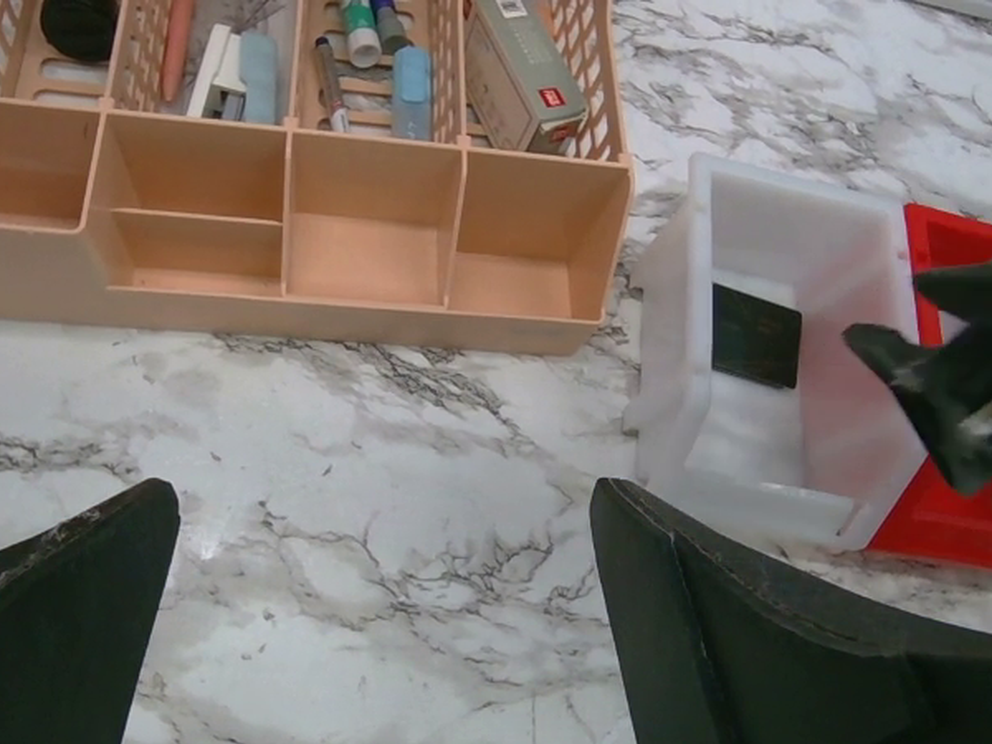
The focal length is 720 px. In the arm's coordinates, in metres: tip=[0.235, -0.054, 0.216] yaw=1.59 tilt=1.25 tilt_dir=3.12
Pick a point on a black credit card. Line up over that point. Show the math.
Black credit card: pixel (756, 336)
Where the gripper would land: (337, 603)
Gap right in the image ≈ 0.239 m
Gap up in the image ≈ 0.154 m
Image right, in the arm's axes = (cos(yaw), sin(yaw)) = (cos(1.59), sin(1.59)) = (-0.019, 1.000)
Image up, in the arm's axes = (-sin(yaw), cos(yaw)) = (-1.000, -0.019)
Move = gap right × image right + gap up × image up = 0.239 × (-0.019, 1.000) + 0.154 × (-1.000, -0.019) = (-0.159, 0.236) m
Goal = tip + move = (0.235, -0.054) + (-0.159, 0.236) = (0.076, 0.182) m
Distance to move = √((-0.159)² + 0.236²) = 0.285 m
Lined up before the move (within 0.02 m)? 0.285 ≥ 0.02, so no
